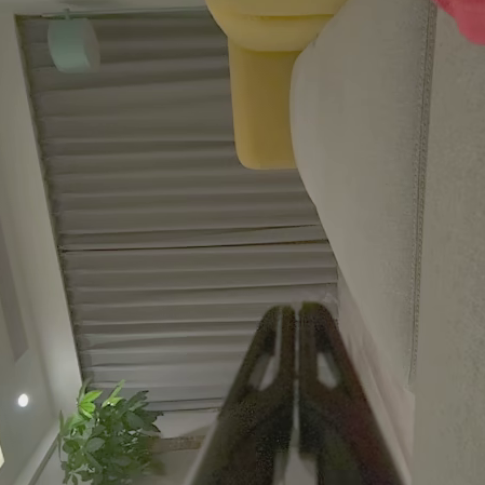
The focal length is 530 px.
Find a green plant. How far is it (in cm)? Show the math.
Pixel: (110, 432)
Endpoints: (67, 483), (146, 408)
Apparent span = √((146 - 67)² + (483 - 408)²) = 109 px
Physical span ≈ 66.8 cm
Depth = focal length × physical span / apparent span = 530 × 66.8 / 109 = 324.8 cm
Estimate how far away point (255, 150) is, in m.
2.82
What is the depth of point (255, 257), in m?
3.88
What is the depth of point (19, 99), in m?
3.38
